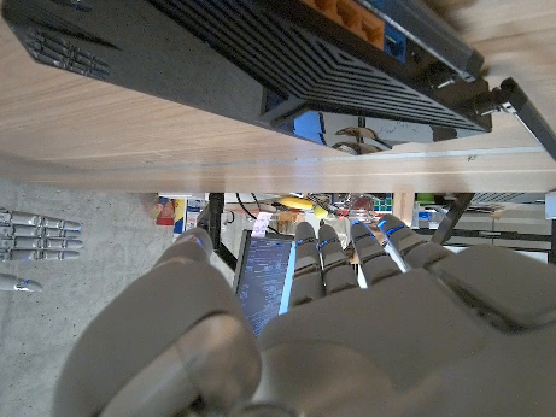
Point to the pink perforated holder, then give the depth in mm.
not in the image
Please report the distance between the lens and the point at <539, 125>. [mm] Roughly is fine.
163
